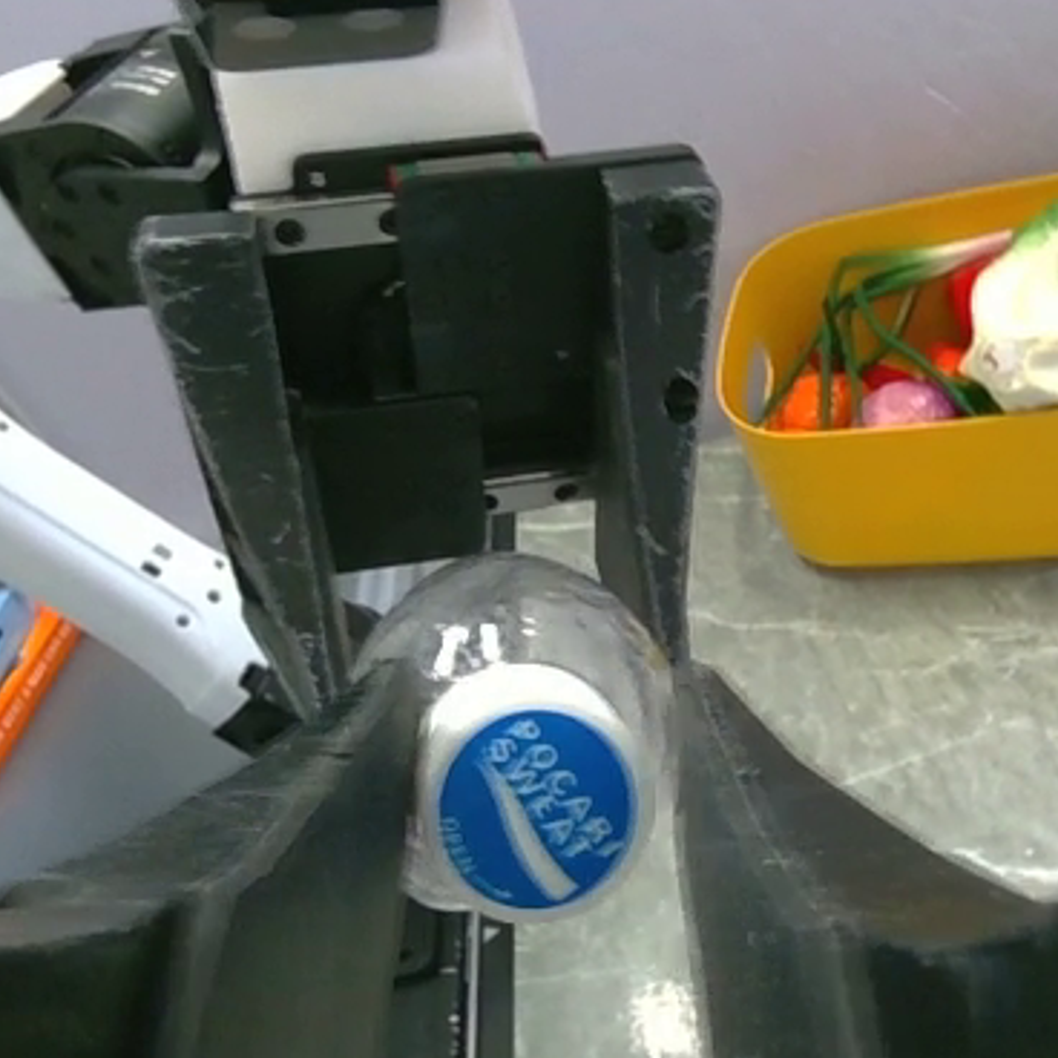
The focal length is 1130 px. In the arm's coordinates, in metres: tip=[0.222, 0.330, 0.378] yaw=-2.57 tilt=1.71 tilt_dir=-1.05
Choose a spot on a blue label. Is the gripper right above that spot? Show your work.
Blue label: pixel (541, 806)
Where the gripper would land: (544, 688)
Gap right in the image ≈ -0.002 m
Gap up in the image ≈ -0.014 m
Image right, in the arm's axes = (cos(yaw), sin(yaw)) = (cos(-2.57), sin(-2.57)) = (-0.841, -0.541)
Image up, in the arm's axes = (-sin(yaw), cos(yaw)) = (0.541, -0.841)
Move = gap right · image right + gap up · image up = -0.002 · (-0.841, -0.541) + (-0.014) · (0.541, -0.841) = (-0.006, 0.013) m
Target = tip + move = (0.222, 0.330) + (-0.006, 0.013) = (0.216, 0.343) m
Length of the move = √((-0.006)² + 0.013²) = 0.014 m
Lined up (within 0.02 m)? 0.014 < 0.02, so yes
